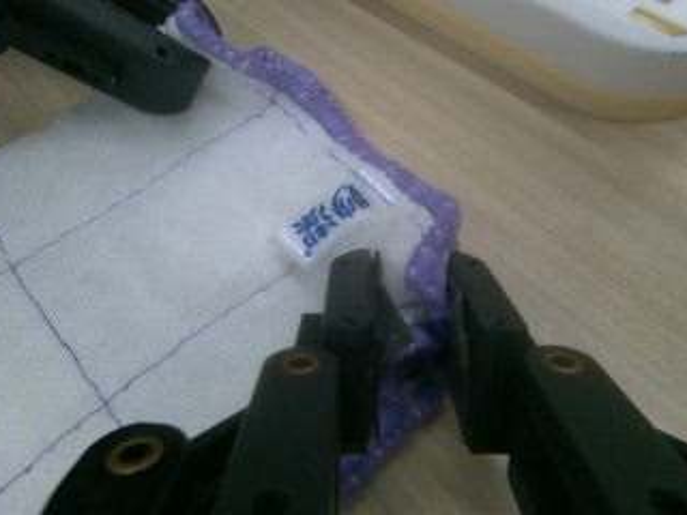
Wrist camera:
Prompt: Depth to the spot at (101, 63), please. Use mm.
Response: The camera is 119 mm from the spot at (101, 63).

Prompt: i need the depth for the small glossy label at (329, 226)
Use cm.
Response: Maybe 10 cm.

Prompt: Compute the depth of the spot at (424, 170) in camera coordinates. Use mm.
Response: Somewhere near 130 mm.

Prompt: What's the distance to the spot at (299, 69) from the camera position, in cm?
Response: 12 cm.

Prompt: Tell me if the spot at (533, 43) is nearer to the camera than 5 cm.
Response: nope

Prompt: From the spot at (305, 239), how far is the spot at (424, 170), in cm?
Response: Around 5 cm.

